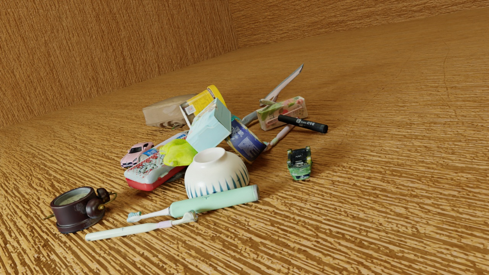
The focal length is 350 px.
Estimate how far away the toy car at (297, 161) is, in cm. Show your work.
Opposite edges: (299, 148), (299, 180)
Physical span ≈ 5.6 cm
Span in the image = 180 - 148 = 32 px
Distance = focal length × physical span / span in the image = 350 × 5.6 / 32 = 61.2 cm
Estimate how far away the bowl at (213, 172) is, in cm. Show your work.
Opposite edges: (184, 183), (247, 169)
Physical span ≈ 11.5 cm
Span in the image = √((247 - 184)² + (183 - 169)²) = 65 px
Distance = focal length × physical span / span in the image = 350 × 11.5 / 65 = 61.9 cm
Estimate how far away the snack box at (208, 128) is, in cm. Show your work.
Opposite edges: (191, 145), (228, 109)
Physical span ≈ 10.9 cm
Span in the image = √((228 - 191)² + (145 - 109)²) = 52 px
Distance = focal length × physical span / span in the image = 350 × 10.9 / 52 = 73.4 cm
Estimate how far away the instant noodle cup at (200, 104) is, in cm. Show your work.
Opposite edges: (183, 116), (221, 94)
Physical span ≈ 12.7 cm
Span in the image = √((221 - 183)² + (116 - 94)²) = 44 px
Distance = focal length × physical span / span in the image = 350 × 12.7 / 44 = 101.0 cm
